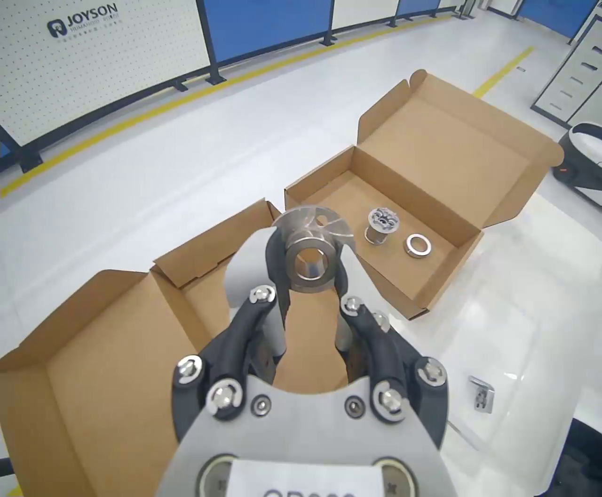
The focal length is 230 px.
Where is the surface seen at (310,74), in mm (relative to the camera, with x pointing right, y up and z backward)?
(107, 1486, -1863)

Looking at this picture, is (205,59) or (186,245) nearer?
(186,245)

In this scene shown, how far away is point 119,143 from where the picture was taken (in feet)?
4.63

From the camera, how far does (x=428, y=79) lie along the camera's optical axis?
0.50 m

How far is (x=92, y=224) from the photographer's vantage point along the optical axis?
1.11 m

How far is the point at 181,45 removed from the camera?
151.6cm

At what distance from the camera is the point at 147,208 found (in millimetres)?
1153

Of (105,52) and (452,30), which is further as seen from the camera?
(452,30)

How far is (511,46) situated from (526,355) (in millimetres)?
4719

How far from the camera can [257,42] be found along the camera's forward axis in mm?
1865

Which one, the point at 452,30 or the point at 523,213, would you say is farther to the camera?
the point at 452,30

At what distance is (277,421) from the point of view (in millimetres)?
57

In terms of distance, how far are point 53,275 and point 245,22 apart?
218.0 centimetres

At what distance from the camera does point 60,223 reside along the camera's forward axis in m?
1.12

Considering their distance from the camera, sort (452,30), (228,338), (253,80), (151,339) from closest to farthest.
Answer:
1. (228,338)
2. (151,339)
3. (253,80)
4. (452,30)

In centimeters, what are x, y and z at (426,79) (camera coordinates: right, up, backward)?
(30.3, 40.2, -50.6)

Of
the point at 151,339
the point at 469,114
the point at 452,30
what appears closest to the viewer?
the point at 151,339

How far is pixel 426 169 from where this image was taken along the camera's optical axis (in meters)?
0.47

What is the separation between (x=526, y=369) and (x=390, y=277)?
0.893 feet

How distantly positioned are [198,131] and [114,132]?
0.61 meters

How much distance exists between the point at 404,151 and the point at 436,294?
323 mm

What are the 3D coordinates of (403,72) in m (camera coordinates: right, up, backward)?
(0.970, 1.625, -1.975)

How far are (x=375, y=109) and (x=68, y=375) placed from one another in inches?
28.33
